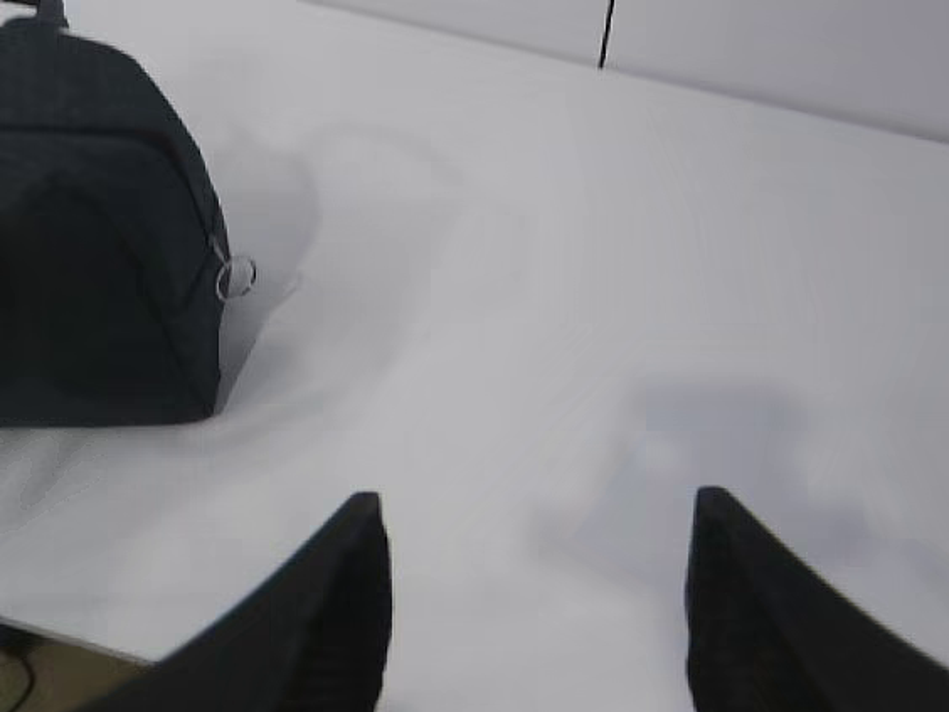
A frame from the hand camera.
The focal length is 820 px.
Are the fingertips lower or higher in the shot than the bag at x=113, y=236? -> Lower.
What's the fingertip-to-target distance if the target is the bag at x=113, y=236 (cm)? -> ~33.1 cm.
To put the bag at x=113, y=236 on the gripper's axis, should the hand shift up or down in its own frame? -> Down.
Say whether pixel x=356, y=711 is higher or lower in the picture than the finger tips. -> Lower.
